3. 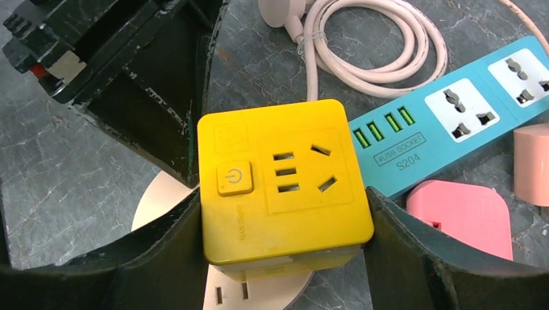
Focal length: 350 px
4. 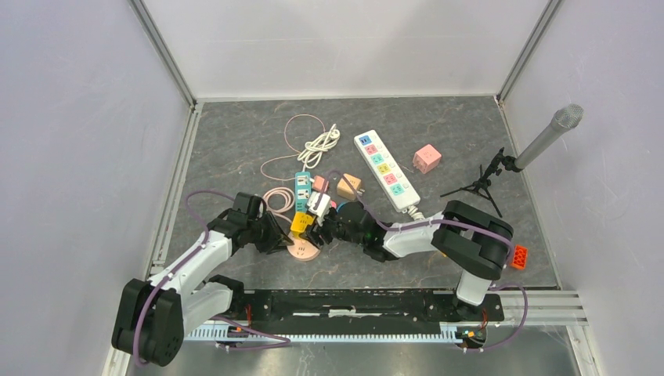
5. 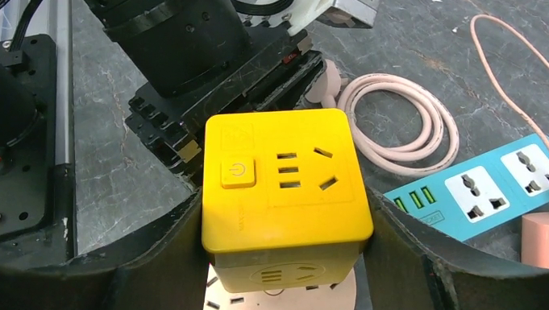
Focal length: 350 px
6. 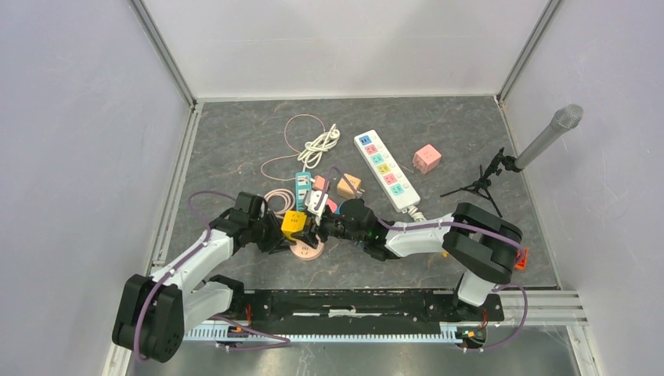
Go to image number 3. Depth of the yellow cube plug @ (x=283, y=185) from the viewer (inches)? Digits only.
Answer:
4.9
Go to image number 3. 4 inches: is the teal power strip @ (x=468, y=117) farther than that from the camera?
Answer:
Yes
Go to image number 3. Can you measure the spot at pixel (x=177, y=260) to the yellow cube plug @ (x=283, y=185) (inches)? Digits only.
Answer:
1.7
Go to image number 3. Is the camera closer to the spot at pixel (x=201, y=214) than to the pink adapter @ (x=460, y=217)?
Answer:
Yes
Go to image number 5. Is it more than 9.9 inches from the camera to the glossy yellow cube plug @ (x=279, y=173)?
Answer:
No
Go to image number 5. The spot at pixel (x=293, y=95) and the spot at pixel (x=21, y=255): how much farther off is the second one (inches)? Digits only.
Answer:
2.5
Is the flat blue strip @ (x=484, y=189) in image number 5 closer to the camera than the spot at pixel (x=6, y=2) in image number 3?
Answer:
Yes
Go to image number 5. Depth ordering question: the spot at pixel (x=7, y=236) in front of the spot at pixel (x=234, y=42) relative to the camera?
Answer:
No
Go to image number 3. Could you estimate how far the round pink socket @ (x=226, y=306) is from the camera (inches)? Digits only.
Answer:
7.0
